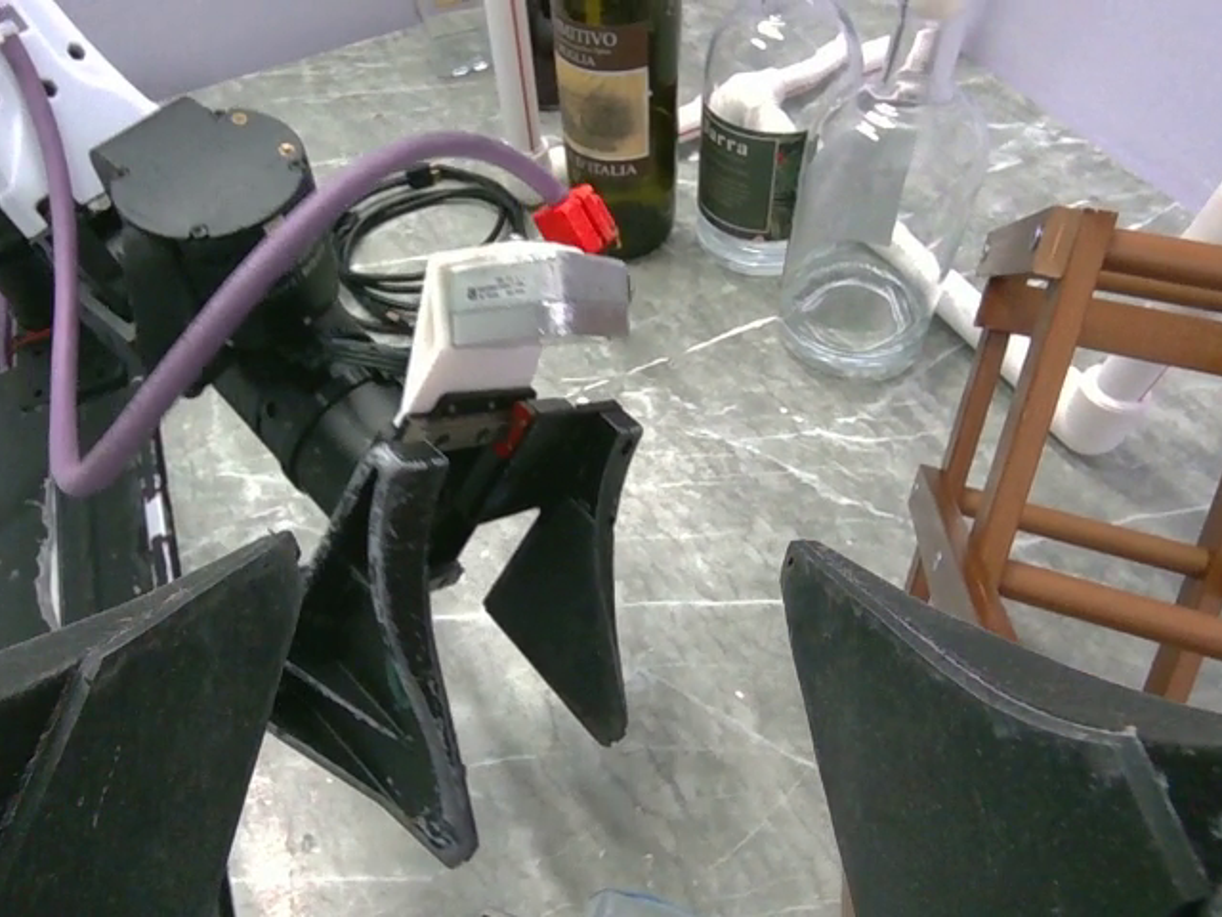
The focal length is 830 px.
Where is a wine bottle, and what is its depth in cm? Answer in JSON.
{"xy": [623, 42], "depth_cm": 45.5}
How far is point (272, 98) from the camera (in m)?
0.76
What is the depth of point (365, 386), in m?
0.28
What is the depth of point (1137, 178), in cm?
59.8
